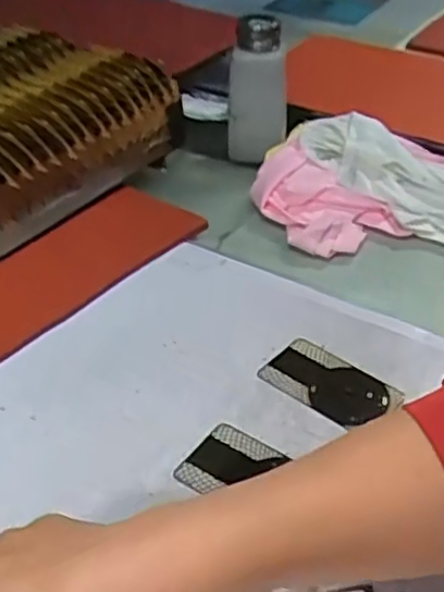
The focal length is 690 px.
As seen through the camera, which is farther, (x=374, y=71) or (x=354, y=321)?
(x=374, y=71)

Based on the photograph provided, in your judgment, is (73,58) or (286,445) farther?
(73,58)

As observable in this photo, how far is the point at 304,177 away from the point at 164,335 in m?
0.23

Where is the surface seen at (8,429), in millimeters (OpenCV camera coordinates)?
(-127, 80, 415)

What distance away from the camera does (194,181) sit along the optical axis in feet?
2.23

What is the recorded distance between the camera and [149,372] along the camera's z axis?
1.469ft

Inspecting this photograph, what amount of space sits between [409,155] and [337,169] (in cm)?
7.0

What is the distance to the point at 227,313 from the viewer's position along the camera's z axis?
496 millimetres

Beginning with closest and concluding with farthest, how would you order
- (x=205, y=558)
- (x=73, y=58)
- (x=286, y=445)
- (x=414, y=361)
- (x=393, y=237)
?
1. (x=205, y=558)
2. (x=286, y=445)
3. (x=414, y=361)
4. (x=393, y=237)
5. (x=73, y=58)

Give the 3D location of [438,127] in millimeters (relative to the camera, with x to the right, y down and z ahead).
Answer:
(319, -248, 1012)

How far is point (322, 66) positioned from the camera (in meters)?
0.98

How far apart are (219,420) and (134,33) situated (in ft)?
2.86

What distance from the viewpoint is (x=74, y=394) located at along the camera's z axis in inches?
17.09

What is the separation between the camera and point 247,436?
40.5 cm

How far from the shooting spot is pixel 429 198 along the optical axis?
0.59 metres

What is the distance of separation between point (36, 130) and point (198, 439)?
25.9 cm

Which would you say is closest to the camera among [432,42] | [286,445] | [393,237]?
[286,445]

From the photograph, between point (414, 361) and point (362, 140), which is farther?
point (362, 140)

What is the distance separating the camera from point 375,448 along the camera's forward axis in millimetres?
277

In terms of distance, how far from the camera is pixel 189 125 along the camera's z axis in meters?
0.78

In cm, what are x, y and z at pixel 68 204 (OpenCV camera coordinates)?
(-12.4, -7.4, 57.0)

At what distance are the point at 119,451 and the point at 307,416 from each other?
11.5 cm

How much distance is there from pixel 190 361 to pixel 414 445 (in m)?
0.21
